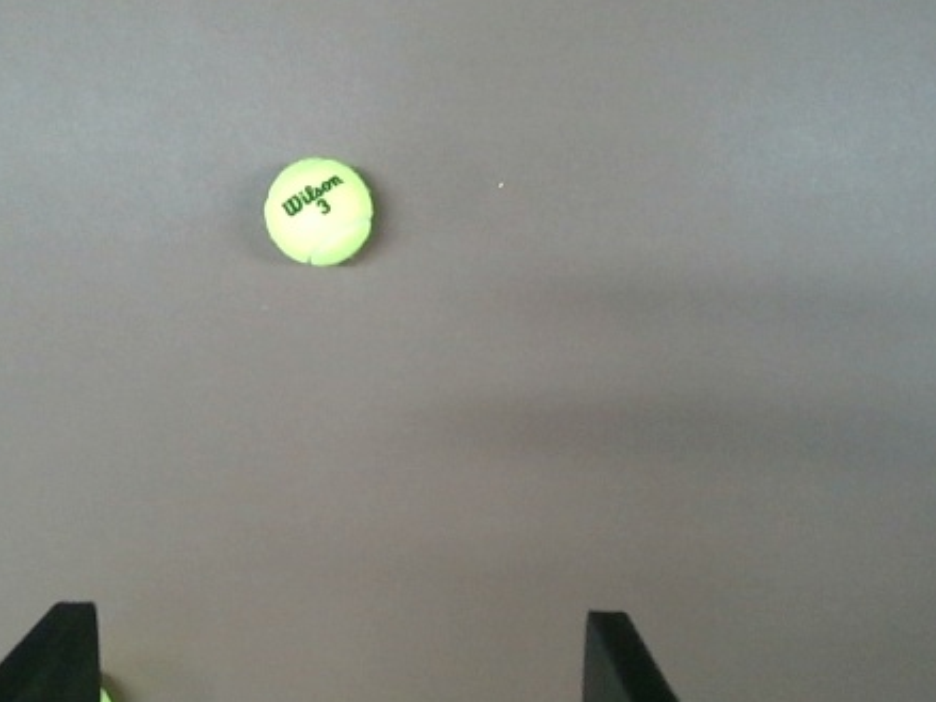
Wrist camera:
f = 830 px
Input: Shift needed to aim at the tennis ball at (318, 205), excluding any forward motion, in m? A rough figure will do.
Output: 0.04 m left and 0.12 m up in the gripper frame.
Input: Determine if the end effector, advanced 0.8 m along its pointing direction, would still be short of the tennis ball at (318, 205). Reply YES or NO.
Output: NO
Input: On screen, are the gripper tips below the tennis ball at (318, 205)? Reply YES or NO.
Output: YES.
